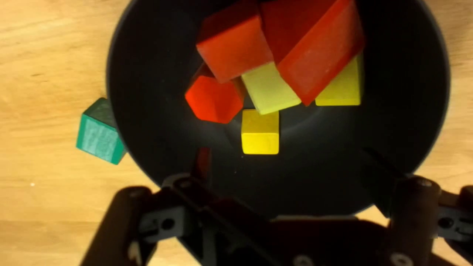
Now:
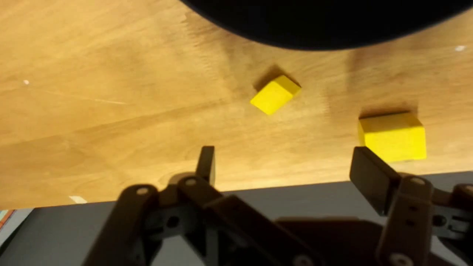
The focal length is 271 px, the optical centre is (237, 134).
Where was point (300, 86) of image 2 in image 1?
hidden
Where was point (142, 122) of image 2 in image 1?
hidden
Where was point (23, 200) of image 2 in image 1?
out of view
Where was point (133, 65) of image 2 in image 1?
hidden
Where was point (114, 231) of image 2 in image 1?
on the gripper
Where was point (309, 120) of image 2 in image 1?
hidden
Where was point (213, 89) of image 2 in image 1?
hidden
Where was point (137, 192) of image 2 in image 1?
on the gripper
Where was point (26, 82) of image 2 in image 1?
[32, 185]
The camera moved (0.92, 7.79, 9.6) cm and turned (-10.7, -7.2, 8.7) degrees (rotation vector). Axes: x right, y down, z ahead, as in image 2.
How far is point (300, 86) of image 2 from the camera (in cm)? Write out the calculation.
Match in image 1: hidden, so can't triangulate
Estimated depth ~ 21.5 cm
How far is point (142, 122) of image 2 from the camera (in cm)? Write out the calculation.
Match in image 1: hidden, so can't triangulate
Estimated depth ~ 27.7 cm
